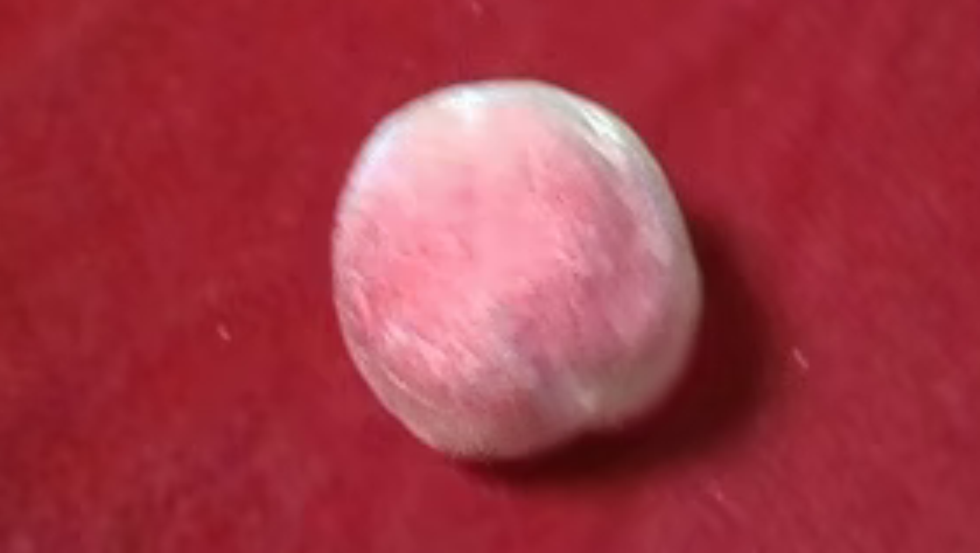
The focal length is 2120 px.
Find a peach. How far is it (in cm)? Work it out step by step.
Pixel: (512, 267)
Opposite edges: (454, 89), (567, 442)
Apparent size = √((567 - 454)² + (442 - 89)²) = 371 px
Actual size ≈ 6.9 cm
Depth = focal length × actual size / apparent size = 2120 × 6.9 / 371 = 39.4 cm
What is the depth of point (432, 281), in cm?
37.4
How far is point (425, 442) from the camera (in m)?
0.42
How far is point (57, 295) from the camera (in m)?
0.44
